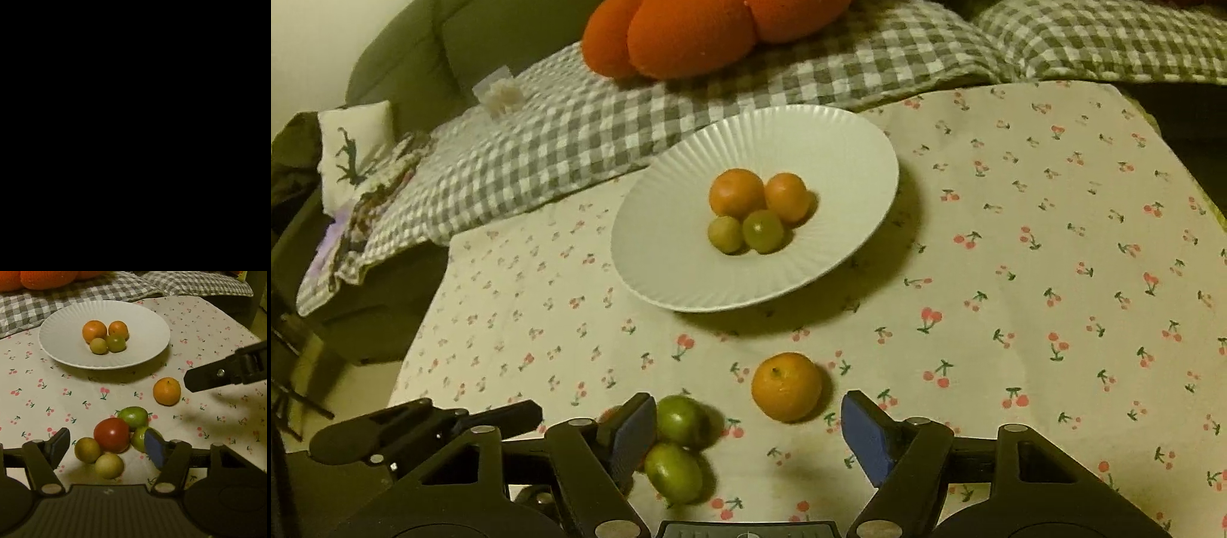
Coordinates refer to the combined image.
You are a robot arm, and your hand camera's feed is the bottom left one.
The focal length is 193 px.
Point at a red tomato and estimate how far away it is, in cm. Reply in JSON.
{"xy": [112, 434], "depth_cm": 18.4}
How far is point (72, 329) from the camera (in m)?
0.334
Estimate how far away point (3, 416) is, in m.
0.230
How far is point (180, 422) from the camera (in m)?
0.222
